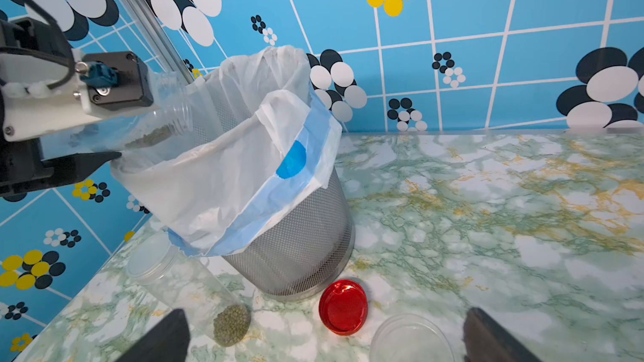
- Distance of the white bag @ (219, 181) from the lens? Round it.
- That's 25 centimeters.
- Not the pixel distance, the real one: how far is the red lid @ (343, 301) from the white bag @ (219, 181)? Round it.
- ~24 centimeters
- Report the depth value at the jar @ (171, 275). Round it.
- The jar @ (171, 275) sits about 31 centimeters away.
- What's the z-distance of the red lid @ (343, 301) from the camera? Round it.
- The camera is 38 centimeters from the red lid @ (343, 301).
